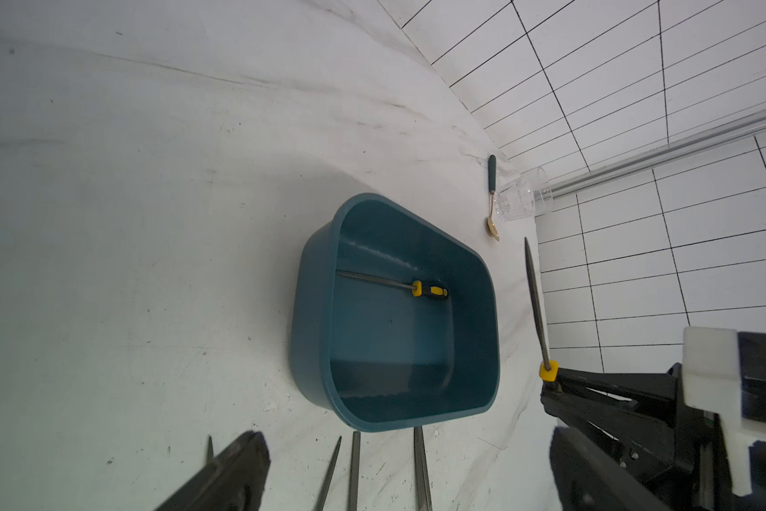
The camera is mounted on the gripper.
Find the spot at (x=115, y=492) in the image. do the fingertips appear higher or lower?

higher

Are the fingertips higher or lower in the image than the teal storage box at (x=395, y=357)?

lower

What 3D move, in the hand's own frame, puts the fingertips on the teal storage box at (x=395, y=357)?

0.1 inches left, 5.3 inches down, 7.3 inches forward

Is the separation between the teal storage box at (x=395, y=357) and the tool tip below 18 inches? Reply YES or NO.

YES

